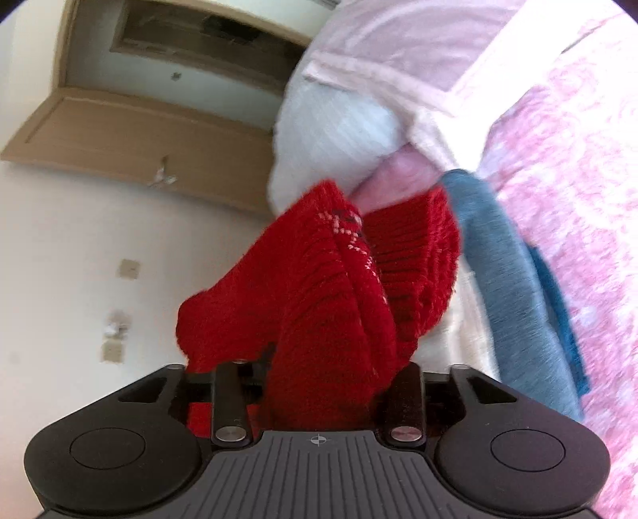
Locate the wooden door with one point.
column 139, row 135
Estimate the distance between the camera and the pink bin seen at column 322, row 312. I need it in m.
not in this picture
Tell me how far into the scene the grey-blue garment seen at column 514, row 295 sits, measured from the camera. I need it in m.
about 0.18 m
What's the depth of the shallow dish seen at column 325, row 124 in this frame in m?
not in this picture
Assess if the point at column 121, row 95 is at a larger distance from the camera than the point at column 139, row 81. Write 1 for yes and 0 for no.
0
